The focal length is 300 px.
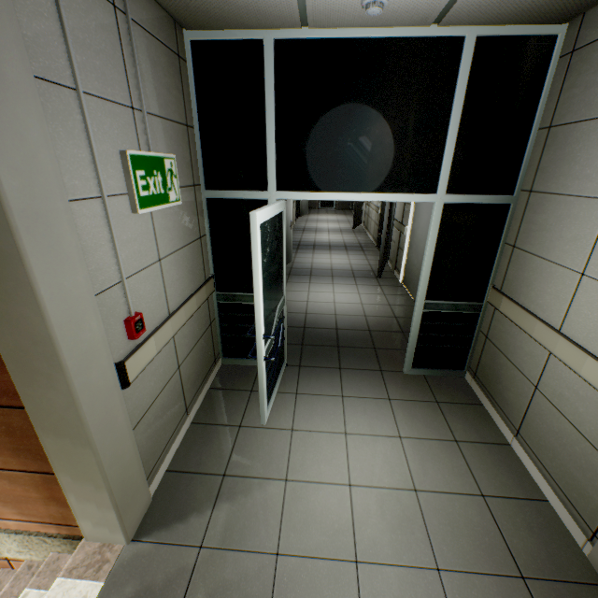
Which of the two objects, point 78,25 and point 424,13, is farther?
point 424,13

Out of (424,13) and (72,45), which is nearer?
(72,45)

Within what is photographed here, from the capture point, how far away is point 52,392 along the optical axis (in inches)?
57.6

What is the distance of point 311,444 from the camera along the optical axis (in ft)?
8.79

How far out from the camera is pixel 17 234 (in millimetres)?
1153

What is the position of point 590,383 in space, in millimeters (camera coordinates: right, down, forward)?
(1866, 542, 1917)

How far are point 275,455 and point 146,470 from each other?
99 cm

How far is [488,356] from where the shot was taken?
3141 mm

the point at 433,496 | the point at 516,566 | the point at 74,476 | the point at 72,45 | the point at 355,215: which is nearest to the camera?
the point at 72,45

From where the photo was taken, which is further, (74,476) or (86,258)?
(74,476)

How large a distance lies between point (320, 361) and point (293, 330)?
867 mm

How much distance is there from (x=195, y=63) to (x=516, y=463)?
14.3ft

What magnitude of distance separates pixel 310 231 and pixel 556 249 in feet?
32.8

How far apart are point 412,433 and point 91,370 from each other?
2.64m

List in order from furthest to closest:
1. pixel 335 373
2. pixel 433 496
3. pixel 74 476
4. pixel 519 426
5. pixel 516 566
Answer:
pixel 335 373
pixel 519 426
pixel 433 496
pixel 516 566
pixel 74 476

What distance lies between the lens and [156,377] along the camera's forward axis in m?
2.27

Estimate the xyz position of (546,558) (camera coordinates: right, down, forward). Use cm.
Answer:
(158, 166, 191)

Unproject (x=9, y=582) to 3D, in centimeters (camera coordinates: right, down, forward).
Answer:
(-197, 193, 204)

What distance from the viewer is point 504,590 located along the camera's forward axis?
1.76 metres

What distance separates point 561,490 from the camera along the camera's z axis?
2.16m

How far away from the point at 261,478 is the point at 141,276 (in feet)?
5.88

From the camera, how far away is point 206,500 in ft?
7.27

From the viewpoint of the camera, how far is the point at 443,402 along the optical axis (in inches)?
125
